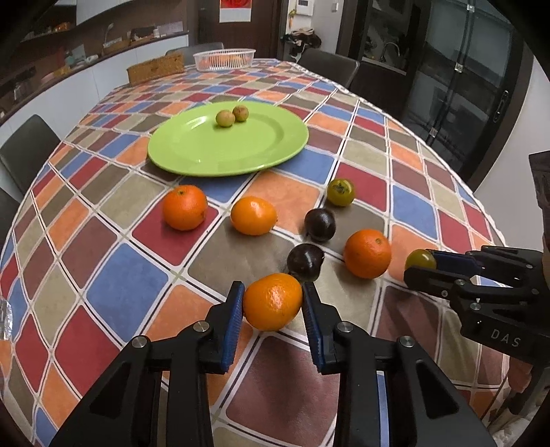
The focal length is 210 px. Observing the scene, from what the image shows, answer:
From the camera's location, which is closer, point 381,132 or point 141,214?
point 141,214

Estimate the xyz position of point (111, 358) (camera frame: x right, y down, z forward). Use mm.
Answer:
(-122, 94, 103)

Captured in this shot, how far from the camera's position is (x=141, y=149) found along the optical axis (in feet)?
0.84

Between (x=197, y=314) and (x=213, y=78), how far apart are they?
694 millimetres

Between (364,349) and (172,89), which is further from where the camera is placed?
(172,89)

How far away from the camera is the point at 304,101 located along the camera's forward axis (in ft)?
1.30

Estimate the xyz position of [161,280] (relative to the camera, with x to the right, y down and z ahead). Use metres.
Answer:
(-0.088, 0.036, 0.148)

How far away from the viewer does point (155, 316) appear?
13.1cm

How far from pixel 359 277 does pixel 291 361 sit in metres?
0.09

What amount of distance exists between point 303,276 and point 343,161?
18.5cm

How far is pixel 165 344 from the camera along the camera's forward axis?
68mm

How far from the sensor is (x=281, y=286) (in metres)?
0.11

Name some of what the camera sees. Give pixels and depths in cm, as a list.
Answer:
- bench (113, 275): 14.4 cm
- white basket (223, 59): 58.7 cm
- dark plum (305, 261): 14.5 cm
- small orange mandarin (272, 301): 10.0 cm
- green plate (213, 151): 24.3 cm
- woven box (156, 69): 57.7 cm

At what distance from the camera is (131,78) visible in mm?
549

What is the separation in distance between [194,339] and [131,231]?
6.08 inches

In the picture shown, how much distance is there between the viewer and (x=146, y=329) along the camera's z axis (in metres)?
0.12

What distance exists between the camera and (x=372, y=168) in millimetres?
257

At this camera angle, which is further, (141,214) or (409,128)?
(409,128)
